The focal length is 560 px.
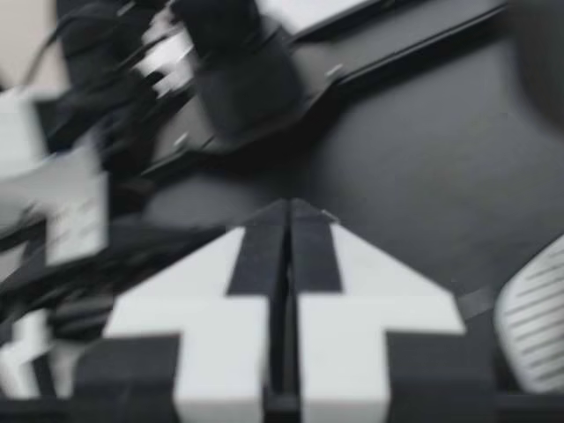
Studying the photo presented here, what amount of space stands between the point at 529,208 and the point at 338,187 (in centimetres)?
16.9

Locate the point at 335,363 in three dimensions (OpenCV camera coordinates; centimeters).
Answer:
(0.6, 1.5, 6.0)

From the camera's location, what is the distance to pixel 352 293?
7.3cm

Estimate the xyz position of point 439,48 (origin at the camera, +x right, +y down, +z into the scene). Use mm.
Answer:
(179, -191, 628)

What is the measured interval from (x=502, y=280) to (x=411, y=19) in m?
0.410

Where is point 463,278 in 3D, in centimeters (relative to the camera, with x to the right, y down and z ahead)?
(13.0, 4.2, 39.8)

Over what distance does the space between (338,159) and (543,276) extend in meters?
0.257

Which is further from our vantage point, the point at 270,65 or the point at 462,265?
the point at 270,65

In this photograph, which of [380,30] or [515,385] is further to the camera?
[380,30]

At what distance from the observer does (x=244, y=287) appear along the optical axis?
0.076 m

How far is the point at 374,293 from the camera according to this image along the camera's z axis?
73 millimetres

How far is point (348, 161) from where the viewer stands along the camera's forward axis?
0.549m

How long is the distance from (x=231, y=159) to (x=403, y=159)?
7.47 inches

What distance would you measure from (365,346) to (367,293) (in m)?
0.011

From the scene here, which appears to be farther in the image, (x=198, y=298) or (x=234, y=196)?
(x=234, y=196)

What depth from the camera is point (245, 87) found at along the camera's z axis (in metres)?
0.580

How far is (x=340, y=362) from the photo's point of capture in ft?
0.198

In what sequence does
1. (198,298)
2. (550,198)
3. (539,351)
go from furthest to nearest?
(550,198), (539,351), (198,298)

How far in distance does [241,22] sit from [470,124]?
23.8cm

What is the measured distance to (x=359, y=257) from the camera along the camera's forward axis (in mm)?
84

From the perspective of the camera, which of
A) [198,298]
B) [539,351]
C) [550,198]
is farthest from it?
[550,198]

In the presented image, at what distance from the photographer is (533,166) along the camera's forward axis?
45.1 cm

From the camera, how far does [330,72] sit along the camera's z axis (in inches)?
25.23
